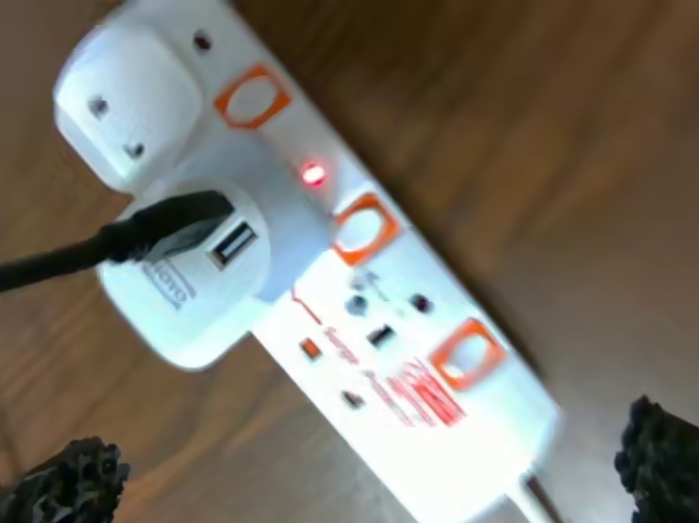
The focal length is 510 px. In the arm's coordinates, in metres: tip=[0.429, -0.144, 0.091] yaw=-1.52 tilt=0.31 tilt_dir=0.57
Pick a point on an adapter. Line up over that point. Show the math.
Adapter: at (189, 285)
Where the gripper would land: (386, 345)
Error right in the image ≈ -0.052 m
Error up in the image ≈ 0.026 m
Image right, in the arm's axes = (cos(yaw), sin(yaw)) = (cos(-1.52), sin(-1.52)) = (0.051, -0.999)
Image up, in the arm's axes = (-sin(yaw), cos(yaw)) = (0.999, 0.051)
Move = error right × image right + error up × image up = -0.052 × (0.051, -0.999) + 0.026 × (0.999, 0.051) = (0.023, 0.053) m
New position = tip + move = (0.429, -0.144) + (0.023, 0.053) = (0.452, -0.091) m
Distance to move = √(0.023² + 0.053²) = 0.058 m
Lined up already (within 0.02 m)? 0.058 ≥ 0.02, so no
